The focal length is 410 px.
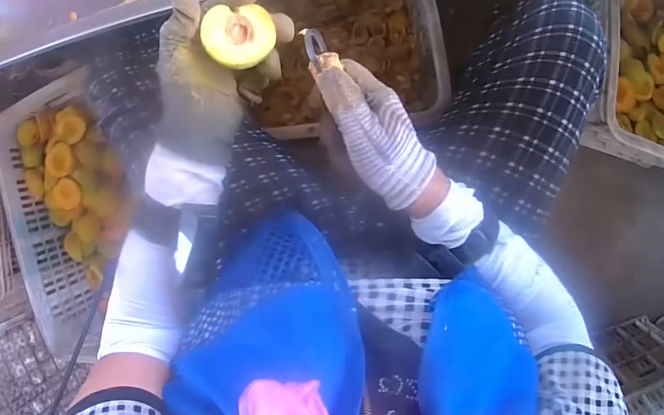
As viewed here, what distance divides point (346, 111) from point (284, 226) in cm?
9.9

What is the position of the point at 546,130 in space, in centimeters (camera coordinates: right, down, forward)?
(20.7, -6.4, 34.1)

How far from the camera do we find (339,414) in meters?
0.20

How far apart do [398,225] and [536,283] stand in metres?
0.15

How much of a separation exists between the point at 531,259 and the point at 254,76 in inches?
11.74

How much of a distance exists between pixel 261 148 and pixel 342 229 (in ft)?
0.43

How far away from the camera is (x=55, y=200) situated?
674 mm

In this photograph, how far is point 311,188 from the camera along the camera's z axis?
45.1cm

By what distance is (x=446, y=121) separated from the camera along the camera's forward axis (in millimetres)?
402

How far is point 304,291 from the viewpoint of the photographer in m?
0.27

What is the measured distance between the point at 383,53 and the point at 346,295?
511 millimetres

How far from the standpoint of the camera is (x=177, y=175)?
0.31 metres

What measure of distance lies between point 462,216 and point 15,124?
31.67 inches

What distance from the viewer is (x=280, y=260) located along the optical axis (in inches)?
11.31

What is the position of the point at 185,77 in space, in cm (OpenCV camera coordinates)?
(-10.9, -9.8, 28.2)

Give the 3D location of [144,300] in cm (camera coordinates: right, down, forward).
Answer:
(-16.2, 8.7, 32.7)

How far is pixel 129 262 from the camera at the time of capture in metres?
0.33

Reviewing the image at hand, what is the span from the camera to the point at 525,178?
361mm
